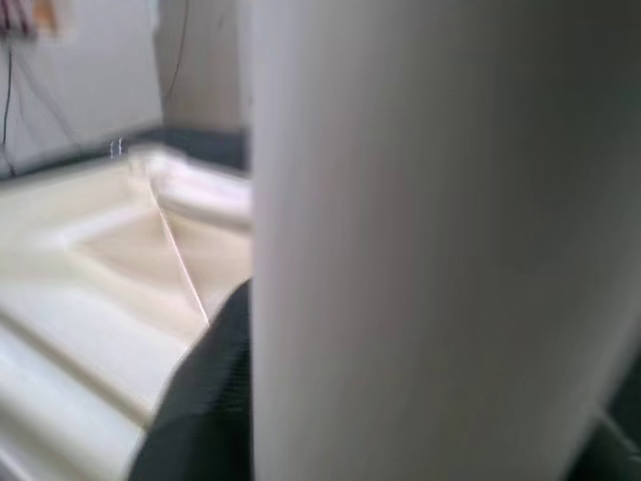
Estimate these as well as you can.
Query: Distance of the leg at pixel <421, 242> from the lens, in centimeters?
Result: 5.0 cm
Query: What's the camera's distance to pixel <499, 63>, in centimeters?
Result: 4.1 cm
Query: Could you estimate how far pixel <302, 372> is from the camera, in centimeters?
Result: 6.1 cm
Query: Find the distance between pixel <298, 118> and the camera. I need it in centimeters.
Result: 5.1 cm
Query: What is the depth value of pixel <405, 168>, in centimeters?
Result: 4.7 cm
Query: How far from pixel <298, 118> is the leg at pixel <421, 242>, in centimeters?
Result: 2.2 cm
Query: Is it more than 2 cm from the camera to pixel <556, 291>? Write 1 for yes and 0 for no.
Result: 1
